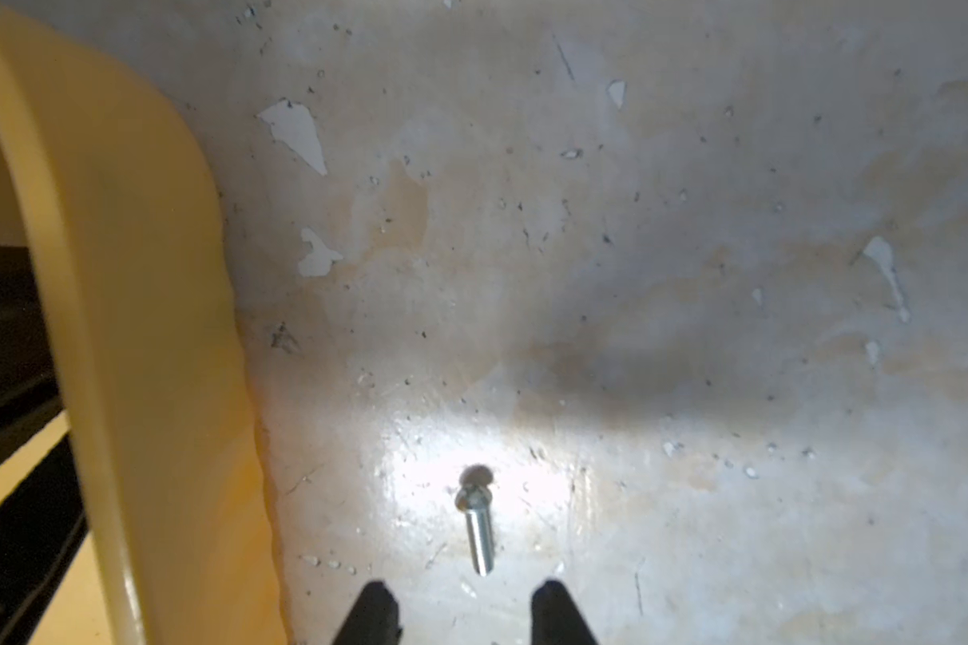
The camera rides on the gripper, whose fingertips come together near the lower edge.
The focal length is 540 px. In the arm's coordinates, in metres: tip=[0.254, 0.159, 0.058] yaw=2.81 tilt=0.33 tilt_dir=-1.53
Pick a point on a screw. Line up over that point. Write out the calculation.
Screw: at (474, 498)
Where the gripper would land: (458, 483)
Offset right in the image: about 0.004 m
Offset up in the image: about -0.004 m
Image right, in the arm's axes = (cos(yaw), sin(yaw)) = (cos(2.81), sin(2.81)) = (-0.946, 0.326)
Image up, in the arm's axes = (-sin(yaw), cos(yaw)) = (-0.326, -0.946)
Move = offset right * image right + offset up * image up = 0.004 * (-0.946, 0.326) + (-0.004) * (-0.326, -0.946) = (-0.002, 0.005) m
Goal = tip + move = (0.254, 0.159) + (-0.002, 0.005) = (0.252, 0.164) m
Length of the move = sqrt((-0.002)^2 + 0.005^2) = 0.005 m
Lined up before moving (within 0.02 m)? 0.005 < 0.02, so yes
